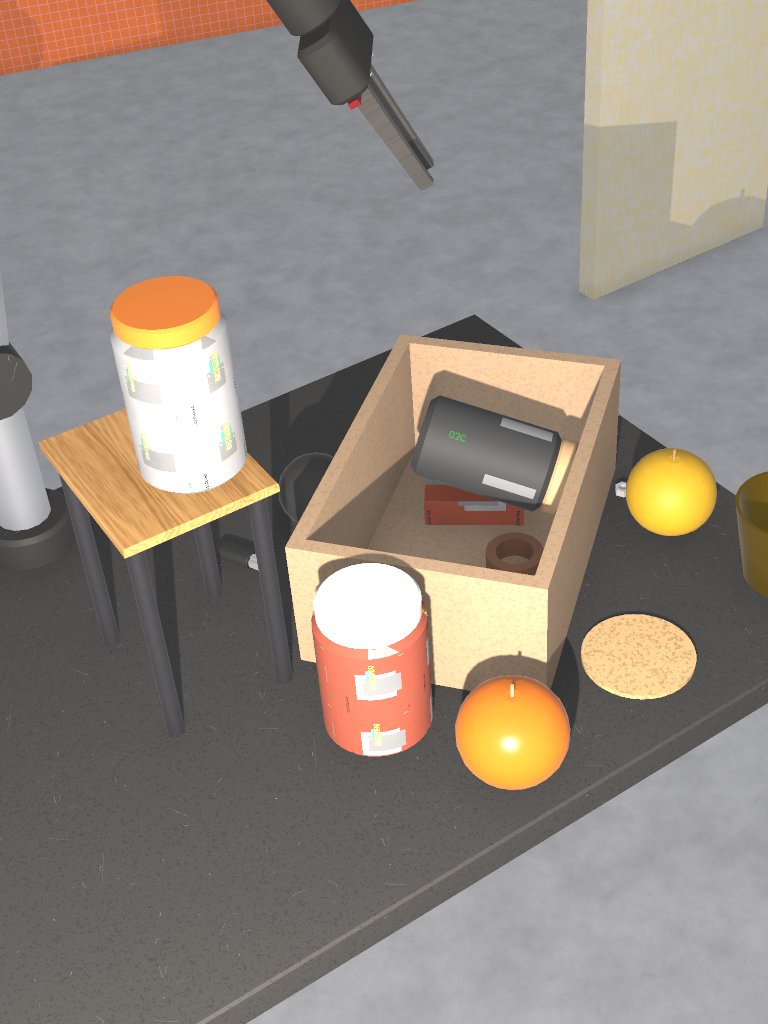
- I want to know how far the jar at pixel (178,383) is from the camera. Answer in metres. Roughly is fine.
- Approximately 0.9 m.
- How far does the camera sit from the coaster at pixel (638,656)? Answer in metres. Roughly is fine.
- I'd say 1.1 m.
- Check whether the distance from the camera to pixel (428,605) is below 0.8 m.
- No.
- How far are pixel (661,171) and the coaster at pixel (638,656) from each other? Answer in metres. Roughly is fine.
- It comes to 1.8 m.
- Identify whichever of pixel (258,454) and pixel (544,1019) lies farther from the camera.
- Pixel (544,1019) lies farther out.
- How much is the distance from the jar at pixel (178,383) to pixel (544,1019)? Answer in metres. Roughly is fine.
- Approximately 1.0 m.
